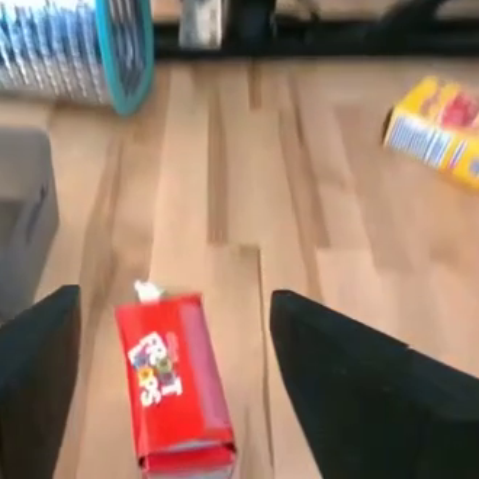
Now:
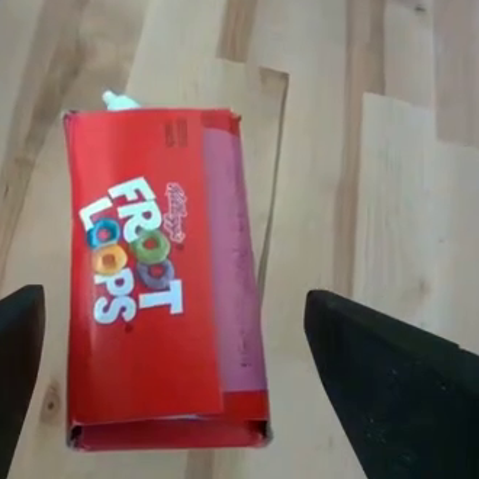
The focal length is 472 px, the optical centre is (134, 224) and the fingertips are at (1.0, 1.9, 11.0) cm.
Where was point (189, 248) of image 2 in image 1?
[181, 363]
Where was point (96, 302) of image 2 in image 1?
[141, 395]
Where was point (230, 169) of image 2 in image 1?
[198, 322]
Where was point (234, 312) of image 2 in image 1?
[208, 390]
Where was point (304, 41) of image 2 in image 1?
[265, 221]
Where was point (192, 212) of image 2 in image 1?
[180, 346]
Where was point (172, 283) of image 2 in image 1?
[175, 381]
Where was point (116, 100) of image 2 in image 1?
[143, 288]
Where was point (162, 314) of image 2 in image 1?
[173, 396]
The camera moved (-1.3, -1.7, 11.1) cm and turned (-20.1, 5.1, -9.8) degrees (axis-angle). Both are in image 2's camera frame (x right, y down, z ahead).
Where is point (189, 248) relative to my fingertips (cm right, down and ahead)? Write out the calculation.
Match in image 1: (181, 363)
Lens distortion: small
Without the rotation = (181, 363) rotated by (20.1, -5.1, 9.8) degrees = (128, 196)
Parallax in x = 128 - 189 = -61 px
Pixels from centre = 128 - 134 = -6 px
Depth = (focal length × move right - pixels from centre × move ahead) / parallax = (472 × (-1.3) - (-6) × 11.1) / (-61) = (-613.6 - (-66.6)) / (-61) = -547 / (-61) = 9.0 cm
Right of the camera = (x - centre x) × depth / focal length = (189 - 134) × 9.0 / 472 = 1.0 cm
Down from the camera = (y - centre y) × depth / focal length = (248 - 224) × 9.0 / 472 = 0.5 cm
From the fingertips = (right, down, depth) - fingertips = (1.0, 0.5, 9.0) - (1.0, 1.9, 11.0) = (0.0, -1.4, -2.0) cm
Between the fingers? no
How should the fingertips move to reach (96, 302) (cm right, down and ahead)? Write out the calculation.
Match in image 1: (141, 395)
Lens distortion: small
Without the rotation = (141, 395) rotated by (20.1, -5.1, 9.8) degrees = (86, 219)
Parallax in y = 219 - 302 = -83 px
Pixels from centre = 219 - 224 = -5 px
Depth = (focal length × move down - pixels from centre × move ahead) / parallax = (472 × (-1.7) - (-5) × 11.1) / (-83) = (-802.4 - (-55.5)) / (-83) = -746.9 / (-83) = 9.0 cm
Right of the camera = (x - centre x) × depth / focal length = (96 - 134) × 9.0 / 472 = -0.7 cm
Down from the camera = (y - centre y) × depth / focal length = (302 - 224) × 9.0 / 472 = 1.5 cm
From the fingertips = (right, down, depth) - fingertips = (-0.7, 1.5, 9.0) - (1.0, 1.9, 11.0) = (-1.7, -0.4, -2.0) cm
Between the fingers? maybe
